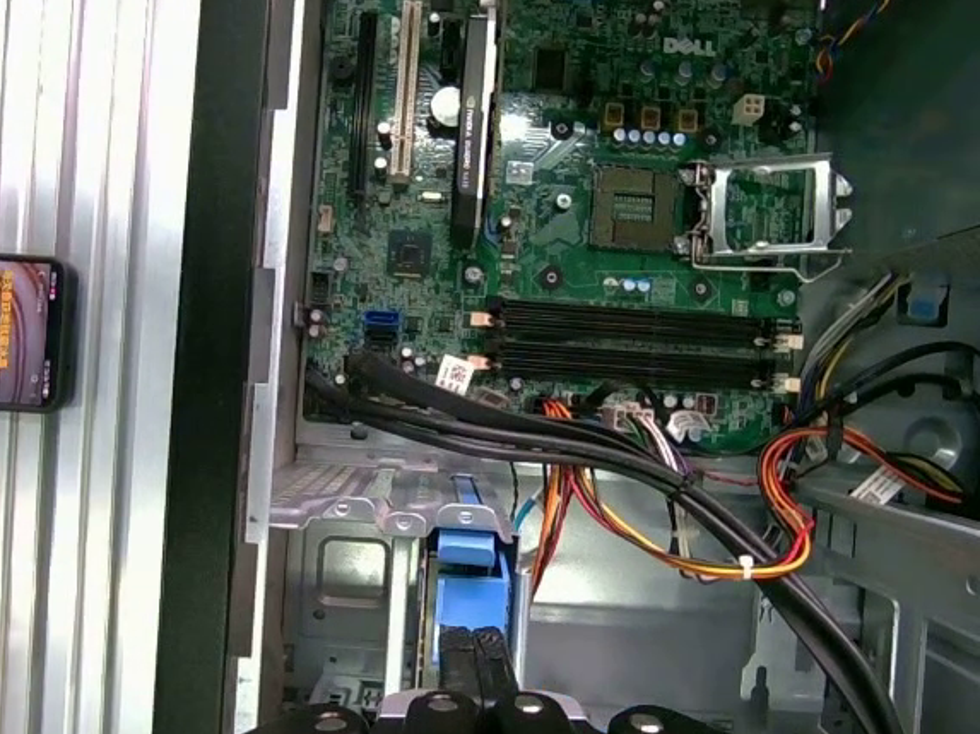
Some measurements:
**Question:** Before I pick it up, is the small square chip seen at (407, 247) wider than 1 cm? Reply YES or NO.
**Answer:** YES

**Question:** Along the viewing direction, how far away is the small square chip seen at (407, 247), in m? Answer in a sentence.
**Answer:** The z-distance from the camera to the small square chip seen at (407, 247) is 0.334 m.

